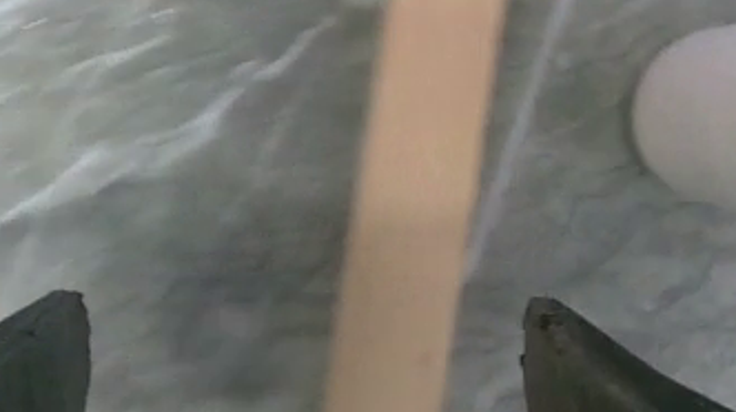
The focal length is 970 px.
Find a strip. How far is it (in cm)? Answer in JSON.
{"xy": [422, 147], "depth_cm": 19.1}
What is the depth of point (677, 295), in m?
0.21
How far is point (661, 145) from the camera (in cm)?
18.1
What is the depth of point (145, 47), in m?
0.18
